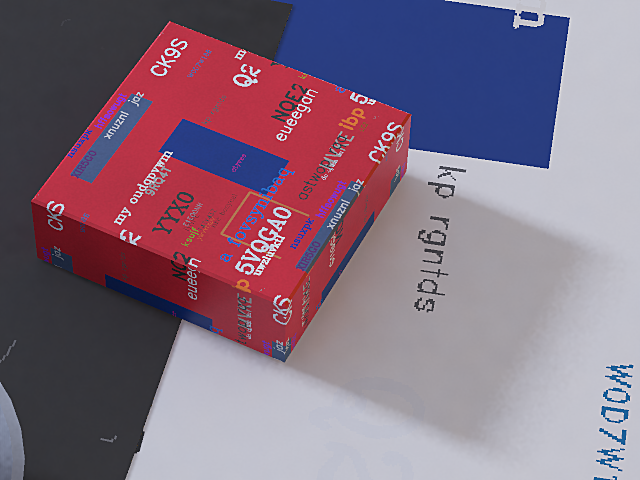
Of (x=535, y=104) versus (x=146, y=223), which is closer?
(x=146, y=223)

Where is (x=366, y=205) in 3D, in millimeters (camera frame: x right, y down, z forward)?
(14, -10, 661)

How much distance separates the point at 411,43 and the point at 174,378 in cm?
15.1

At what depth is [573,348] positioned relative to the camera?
2.133 feet

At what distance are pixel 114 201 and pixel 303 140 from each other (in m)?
0.059

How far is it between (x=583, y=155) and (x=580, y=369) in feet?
0.268

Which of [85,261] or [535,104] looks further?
[535,104]

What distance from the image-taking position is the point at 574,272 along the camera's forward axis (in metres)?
0.668

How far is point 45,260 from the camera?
26.12 inches

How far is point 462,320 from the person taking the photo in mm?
656

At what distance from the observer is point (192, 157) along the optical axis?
2.150 feet

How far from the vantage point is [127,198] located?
645 millimetres

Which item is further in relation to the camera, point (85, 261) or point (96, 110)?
point (96, 110)

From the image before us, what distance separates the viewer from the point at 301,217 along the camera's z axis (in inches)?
25.28

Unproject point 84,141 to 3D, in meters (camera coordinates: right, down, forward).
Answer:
(-0.069, -0.029, 0.658)

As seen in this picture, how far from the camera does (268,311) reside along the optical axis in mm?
628

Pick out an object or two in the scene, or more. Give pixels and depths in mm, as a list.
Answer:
- box [223, 189]: 648 mm

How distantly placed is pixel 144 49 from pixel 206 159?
0.078 m
